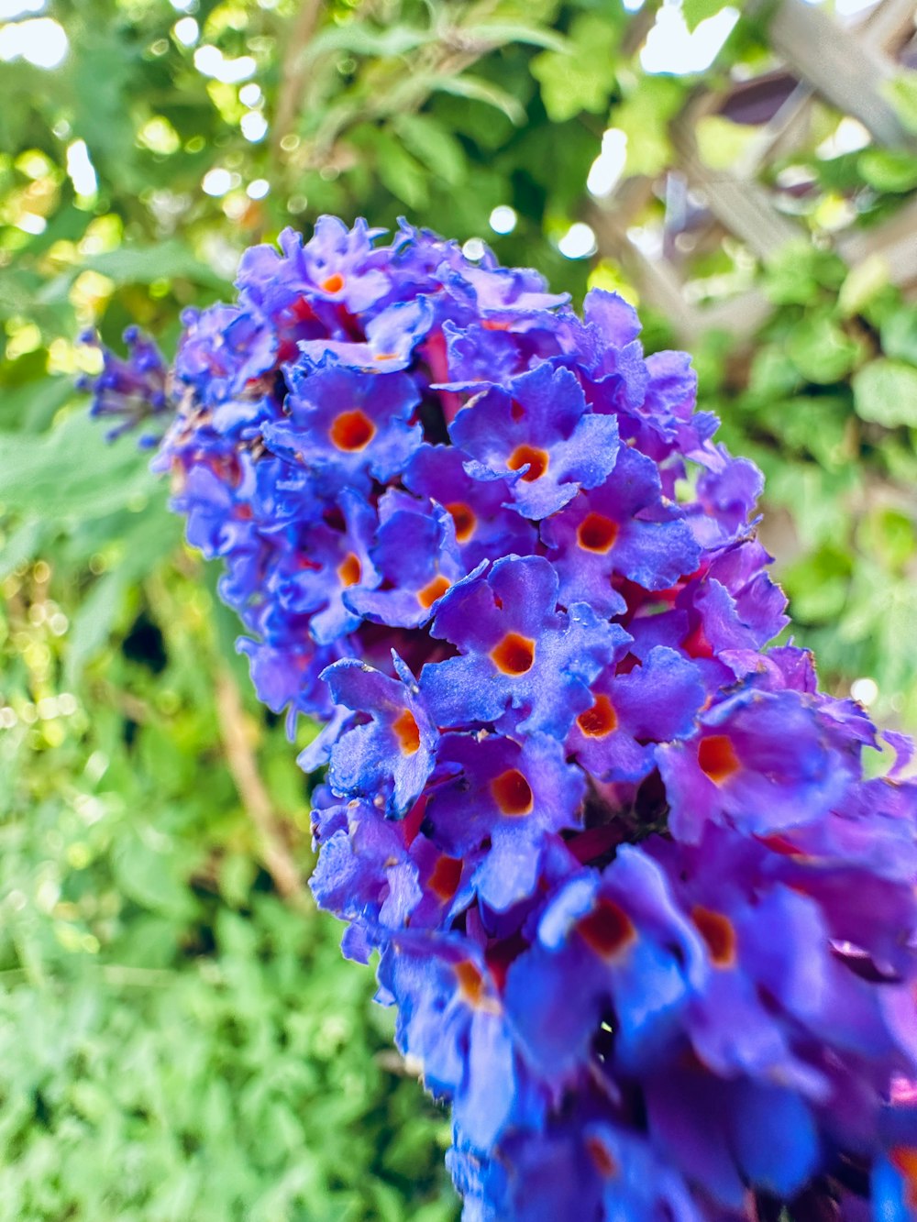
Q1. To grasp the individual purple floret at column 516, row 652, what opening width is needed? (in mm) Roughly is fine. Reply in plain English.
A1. The individual purple floret at column 516, row 652 is approximately 10 millimetres in width.

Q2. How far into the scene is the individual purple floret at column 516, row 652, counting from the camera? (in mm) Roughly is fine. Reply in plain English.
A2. Looking through the camera, the individual purple floret at column 516, row 652 is about 55 millimetres away.

